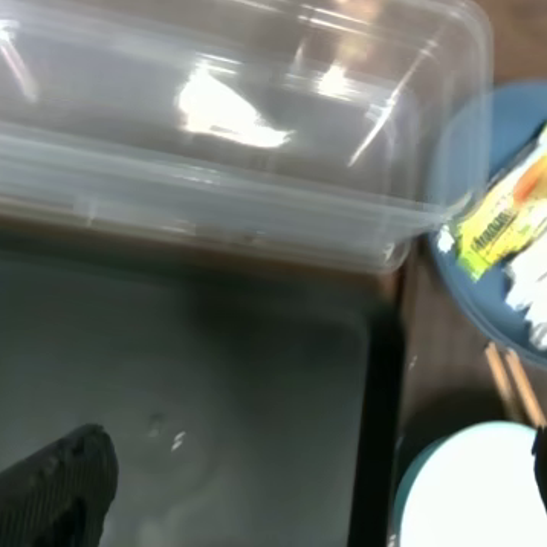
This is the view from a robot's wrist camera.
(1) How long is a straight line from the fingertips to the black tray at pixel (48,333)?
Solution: 247 mm.
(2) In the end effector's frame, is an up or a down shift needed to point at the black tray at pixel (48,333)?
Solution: Down.
